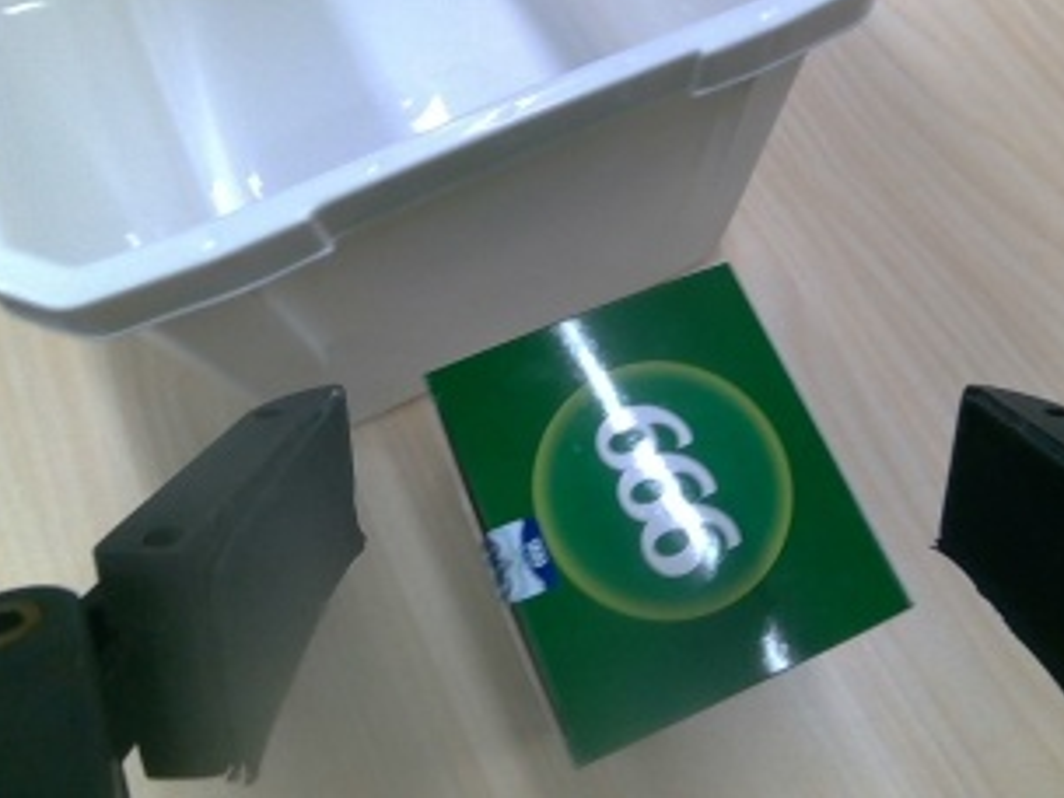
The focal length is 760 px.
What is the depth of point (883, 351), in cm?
24.6
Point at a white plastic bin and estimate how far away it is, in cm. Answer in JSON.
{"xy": [537, 159], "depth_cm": 14.7}
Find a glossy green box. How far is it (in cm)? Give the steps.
Position in the image: (691, 561)
Edge pixels: (582, 316), (744, 688)
Span in pixels = sqrt((744 - 582)^2 + (688 - 316)^2) = 406 px
Physical span ≈ 8.4 cm
Distance = focal length * physical span / span in pixels = 760 * 8.4 / 406 = 15.7 cm
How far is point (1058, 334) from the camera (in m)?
0.25
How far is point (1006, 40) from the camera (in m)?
0.29
